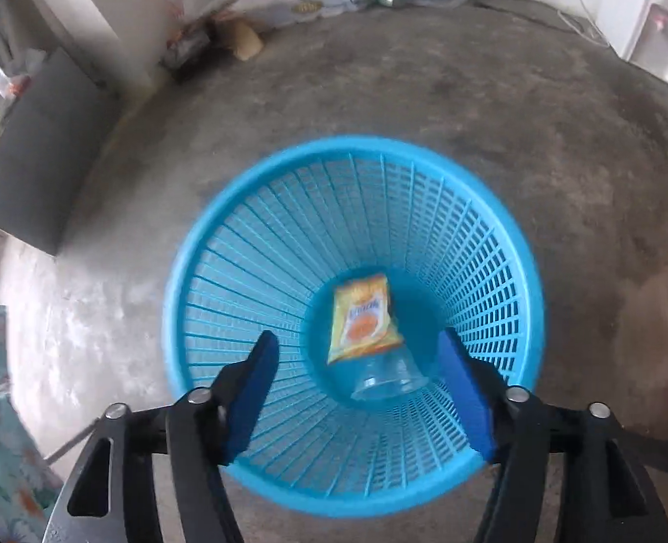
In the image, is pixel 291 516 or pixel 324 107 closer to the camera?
pixel 291 516

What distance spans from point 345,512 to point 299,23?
99.7 cm

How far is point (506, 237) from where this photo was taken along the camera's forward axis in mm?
160

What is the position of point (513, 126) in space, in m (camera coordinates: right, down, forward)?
(0.310, -0.255, 0.414)

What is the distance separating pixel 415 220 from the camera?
0.777 feet

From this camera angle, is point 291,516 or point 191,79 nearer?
point 291,516

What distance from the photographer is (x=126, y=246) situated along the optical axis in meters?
0.540

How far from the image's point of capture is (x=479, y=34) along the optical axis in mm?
501

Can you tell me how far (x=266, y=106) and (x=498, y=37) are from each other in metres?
0.589

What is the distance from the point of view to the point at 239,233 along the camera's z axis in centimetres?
23.8

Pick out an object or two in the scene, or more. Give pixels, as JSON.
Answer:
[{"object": "yellow snack packet", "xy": [364, 323]}, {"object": "blue mesh basket", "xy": [263, 214]}, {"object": "white water dispenser", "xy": [656, 22]}, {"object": "clear plastic cup", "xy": [389, 377]}]

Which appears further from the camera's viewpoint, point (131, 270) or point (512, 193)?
point (131, 270)

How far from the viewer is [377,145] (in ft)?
0.664

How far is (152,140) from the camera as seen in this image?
2.059 ft

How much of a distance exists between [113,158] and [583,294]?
3.706 ft

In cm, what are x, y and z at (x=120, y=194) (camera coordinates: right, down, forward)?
(-53.9, -18.4, 59.8)

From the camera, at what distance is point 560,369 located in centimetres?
30.1

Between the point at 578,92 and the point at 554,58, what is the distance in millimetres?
136
